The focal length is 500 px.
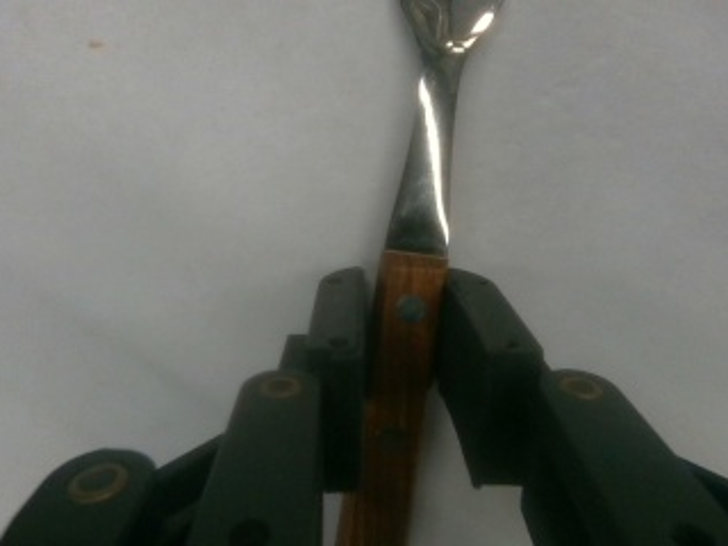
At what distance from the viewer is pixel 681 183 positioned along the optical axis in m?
0.109

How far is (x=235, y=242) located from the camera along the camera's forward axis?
110mm

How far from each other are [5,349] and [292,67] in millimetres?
91

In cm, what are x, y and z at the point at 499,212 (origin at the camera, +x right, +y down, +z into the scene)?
(3.0, -1.3, 11.0)

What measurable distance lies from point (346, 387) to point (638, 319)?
7.8 cm

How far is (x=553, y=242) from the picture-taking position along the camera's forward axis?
11.0 centimetres

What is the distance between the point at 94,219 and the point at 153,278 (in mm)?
18

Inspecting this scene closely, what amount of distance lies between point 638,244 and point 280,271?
0.080 m

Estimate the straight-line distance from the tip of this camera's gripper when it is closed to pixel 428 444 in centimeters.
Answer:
3.4

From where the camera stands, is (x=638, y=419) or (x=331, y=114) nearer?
(x=638, y=419)

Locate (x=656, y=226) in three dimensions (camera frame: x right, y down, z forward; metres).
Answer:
(0.065, -0.010, 0.110)

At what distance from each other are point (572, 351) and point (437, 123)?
0.059 m

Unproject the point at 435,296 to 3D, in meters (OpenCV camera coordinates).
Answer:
(0.012, 0.004, 0.086)

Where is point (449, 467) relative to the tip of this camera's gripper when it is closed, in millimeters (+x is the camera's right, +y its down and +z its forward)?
(13, 39, 3)

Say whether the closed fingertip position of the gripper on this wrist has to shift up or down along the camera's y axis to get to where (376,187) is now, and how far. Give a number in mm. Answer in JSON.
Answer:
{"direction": "up", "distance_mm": 25}

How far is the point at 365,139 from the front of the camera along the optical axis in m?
0.107

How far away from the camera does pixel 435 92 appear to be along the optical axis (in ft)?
0.342

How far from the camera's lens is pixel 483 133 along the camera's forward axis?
0.353 ft

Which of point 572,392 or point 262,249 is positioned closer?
point 572,392

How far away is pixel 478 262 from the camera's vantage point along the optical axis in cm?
11.1

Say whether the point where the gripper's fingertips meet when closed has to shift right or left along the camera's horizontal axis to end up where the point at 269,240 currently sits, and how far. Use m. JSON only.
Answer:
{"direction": "left", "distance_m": 0.028}

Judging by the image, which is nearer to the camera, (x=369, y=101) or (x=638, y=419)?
(x=638, y=419)

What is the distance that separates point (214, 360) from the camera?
0.113m

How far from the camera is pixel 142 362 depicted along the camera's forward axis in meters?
0.112

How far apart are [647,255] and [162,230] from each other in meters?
0.108
